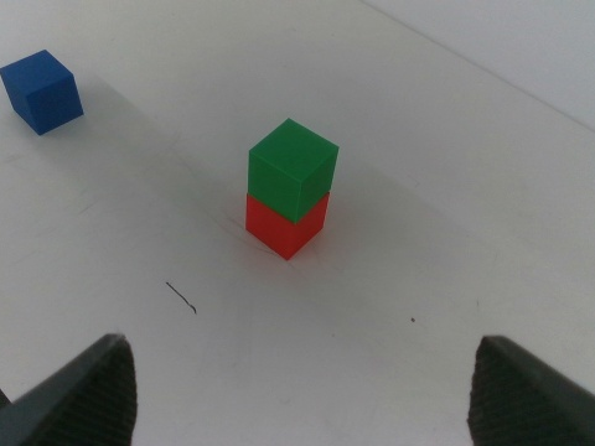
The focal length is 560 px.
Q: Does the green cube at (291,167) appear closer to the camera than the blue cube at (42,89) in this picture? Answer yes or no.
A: Yes
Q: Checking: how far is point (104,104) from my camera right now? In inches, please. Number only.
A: 22.5
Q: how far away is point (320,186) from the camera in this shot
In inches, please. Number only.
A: 17.2
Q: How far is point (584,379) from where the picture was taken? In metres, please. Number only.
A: 0.448
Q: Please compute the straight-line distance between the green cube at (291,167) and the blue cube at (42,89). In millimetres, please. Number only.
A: 267
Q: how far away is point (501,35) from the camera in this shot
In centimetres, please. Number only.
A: 63.2
